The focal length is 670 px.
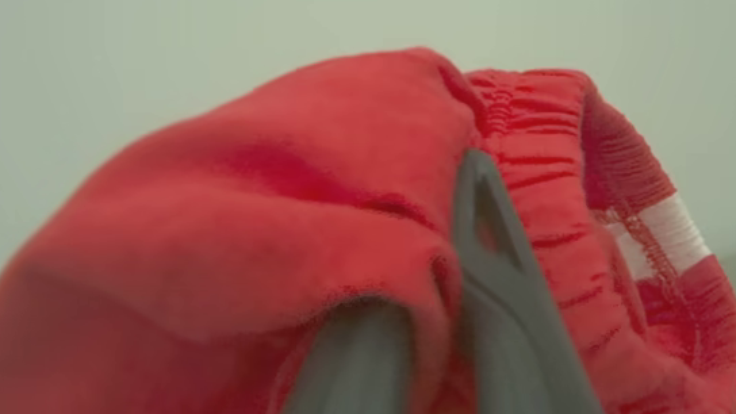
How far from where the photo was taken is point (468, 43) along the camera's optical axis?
531 mm

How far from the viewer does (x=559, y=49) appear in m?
0.552

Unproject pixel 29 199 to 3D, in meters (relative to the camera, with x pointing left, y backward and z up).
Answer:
(0.229, -0.496, 0.006)

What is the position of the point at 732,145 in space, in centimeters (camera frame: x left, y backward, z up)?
(-36.8, -62.4, 6.1)

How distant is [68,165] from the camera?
495mm

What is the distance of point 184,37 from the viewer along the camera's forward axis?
487 millimetres

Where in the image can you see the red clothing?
(214, 265)

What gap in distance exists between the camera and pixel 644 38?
568 millimetres

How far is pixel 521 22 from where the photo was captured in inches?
21.21

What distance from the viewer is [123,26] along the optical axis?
47.7 cm

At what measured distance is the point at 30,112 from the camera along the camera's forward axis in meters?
0.480
